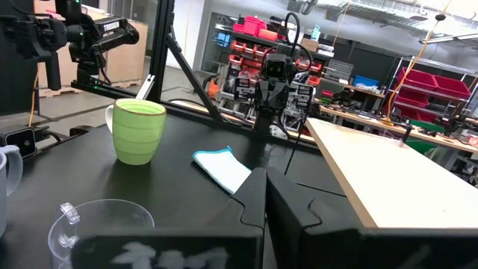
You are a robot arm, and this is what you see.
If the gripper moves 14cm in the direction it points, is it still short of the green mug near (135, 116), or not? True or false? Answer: True.
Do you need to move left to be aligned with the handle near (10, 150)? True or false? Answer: True.
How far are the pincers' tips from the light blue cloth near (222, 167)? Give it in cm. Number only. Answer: 40.2
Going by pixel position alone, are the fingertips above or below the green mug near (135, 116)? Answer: Below.
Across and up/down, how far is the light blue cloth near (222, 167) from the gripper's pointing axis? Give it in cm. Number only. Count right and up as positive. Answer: -5.1, -18.9
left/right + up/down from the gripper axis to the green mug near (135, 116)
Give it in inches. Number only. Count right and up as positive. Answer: -7.5, -2.4
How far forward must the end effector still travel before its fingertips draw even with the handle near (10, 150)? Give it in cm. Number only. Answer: 13.7
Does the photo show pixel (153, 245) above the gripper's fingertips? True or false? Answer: False.
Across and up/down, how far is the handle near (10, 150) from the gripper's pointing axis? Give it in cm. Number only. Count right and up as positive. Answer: -25.9, -5.2
